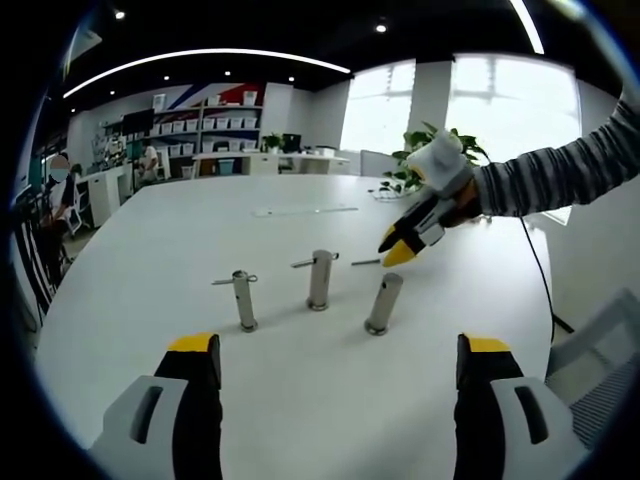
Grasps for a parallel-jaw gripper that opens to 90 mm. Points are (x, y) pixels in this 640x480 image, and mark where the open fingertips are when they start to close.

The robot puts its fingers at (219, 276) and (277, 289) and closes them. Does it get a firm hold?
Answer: No

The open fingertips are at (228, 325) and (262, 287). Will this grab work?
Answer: Yes

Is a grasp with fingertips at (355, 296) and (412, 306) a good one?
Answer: Yes

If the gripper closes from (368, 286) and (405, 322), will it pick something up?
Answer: Yes

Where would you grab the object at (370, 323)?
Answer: [[362, 290], [408, 317]]

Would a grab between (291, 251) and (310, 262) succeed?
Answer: No

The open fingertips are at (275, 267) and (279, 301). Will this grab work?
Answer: No

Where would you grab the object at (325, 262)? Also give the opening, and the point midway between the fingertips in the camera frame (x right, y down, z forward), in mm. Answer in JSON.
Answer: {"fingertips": [[306, 274], [329, 288]], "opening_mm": 32, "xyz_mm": [-16, 37, 214]}

